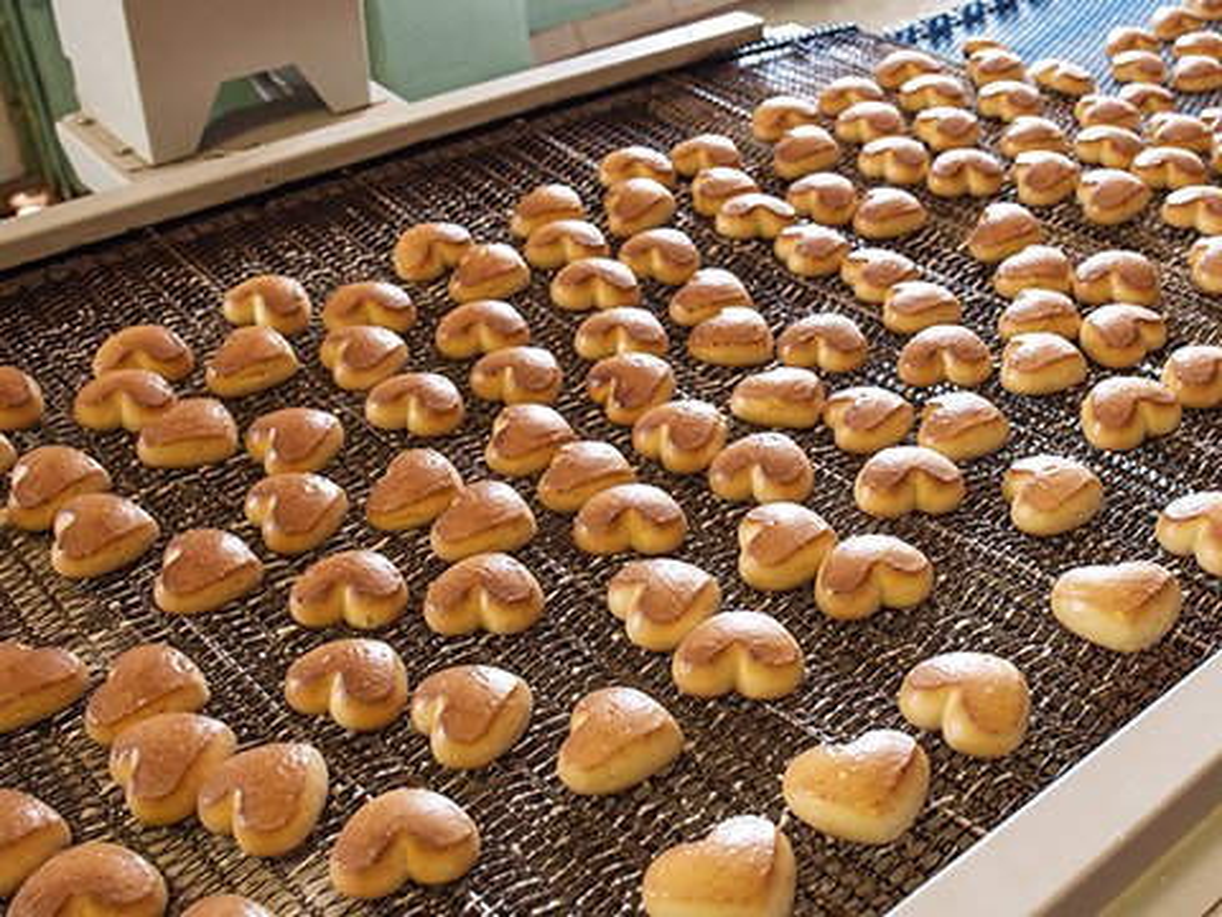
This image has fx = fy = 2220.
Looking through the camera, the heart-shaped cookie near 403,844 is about 86.5 centimeters away.
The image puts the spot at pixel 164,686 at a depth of 94.1 centimeters.
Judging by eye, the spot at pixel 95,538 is 102.9 centimeters from the camera.
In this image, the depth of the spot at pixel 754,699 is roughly 94.7 centimeters.
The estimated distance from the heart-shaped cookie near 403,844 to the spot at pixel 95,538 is 25.4 centimeters.
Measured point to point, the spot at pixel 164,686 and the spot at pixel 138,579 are 10.2 centimeters apart.
